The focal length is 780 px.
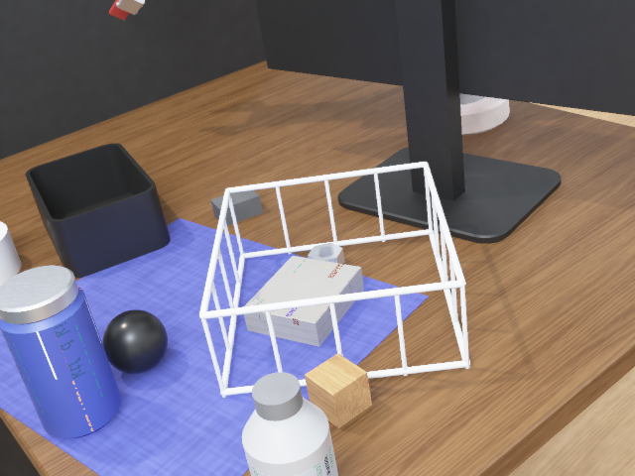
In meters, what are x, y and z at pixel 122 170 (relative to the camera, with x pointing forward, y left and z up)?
(1.012, 0.254, 0.089)

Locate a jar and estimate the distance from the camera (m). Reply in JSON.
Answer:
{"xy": [59, 351], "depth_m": 0.588}

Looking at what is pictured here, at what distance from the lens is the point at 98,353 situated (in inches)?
24.42

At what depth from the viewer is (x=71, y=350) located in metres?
0.59

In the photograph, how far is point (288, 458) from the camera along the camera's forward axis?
1.546 ft

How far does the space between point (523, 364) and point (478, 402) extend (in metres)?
0.06

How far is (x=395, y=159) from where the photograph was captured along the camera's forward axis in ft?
3.23

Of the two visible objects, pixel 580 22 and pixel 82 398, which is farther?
pixel 580 22

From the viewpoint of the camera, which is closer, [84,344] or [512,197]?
[84,344]

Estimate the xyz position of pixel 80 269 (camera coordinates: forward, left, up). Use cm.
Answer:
(85.5, 26.1, -3.4)

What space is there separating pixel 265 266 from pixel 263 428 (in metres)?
0.36

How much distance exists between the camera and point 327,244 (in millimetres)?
811

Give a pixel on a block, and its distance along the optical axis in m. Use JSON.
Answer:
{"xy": [241, 205], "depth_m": 0.915}

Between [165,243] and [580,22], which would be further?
[165,243]

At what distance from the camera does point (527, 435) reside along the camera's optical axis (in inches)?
22.56

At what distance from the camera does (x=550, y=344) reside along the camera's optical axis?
0.65m

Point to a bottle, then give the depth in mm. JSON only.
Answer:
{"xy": [287, 431], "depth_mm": 472}

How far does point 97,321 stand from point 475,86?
17.98 inches

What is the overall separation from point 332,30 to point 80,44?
524 millimetres

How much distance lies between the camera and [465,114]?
40.22 inches

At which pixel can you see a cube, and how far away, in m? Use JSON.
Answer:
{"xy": [338, 390], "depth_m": 0.587}
